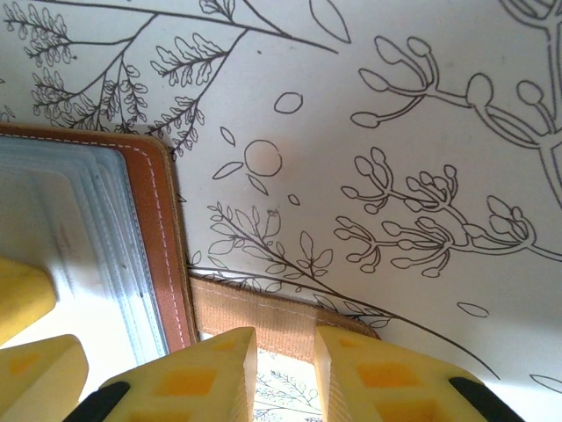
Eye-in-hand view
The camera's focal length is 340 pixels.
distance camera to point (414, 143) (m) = 0.07
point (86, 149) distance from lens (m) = 0.09
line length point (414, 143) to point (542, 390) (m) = 0.07
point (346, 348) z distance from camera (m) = 0.08
